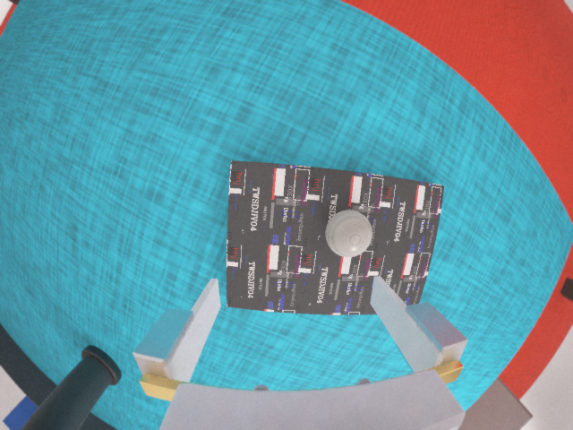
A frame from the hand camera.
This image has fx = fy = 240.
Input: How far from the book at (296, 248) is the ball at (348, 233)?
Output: 6.3 centimeters
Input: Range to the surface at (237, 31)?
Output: 21.0 centimeters
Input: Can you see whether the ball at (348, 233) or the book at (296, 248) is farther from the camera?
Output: the book
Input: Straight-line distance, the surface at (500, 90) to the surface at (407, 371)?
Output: 161.3 centimeters
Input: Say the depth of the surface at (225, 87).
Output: 22.2 centimeters
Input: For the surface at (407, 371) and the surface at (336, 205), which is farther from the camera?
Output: the surface at (407, 371)
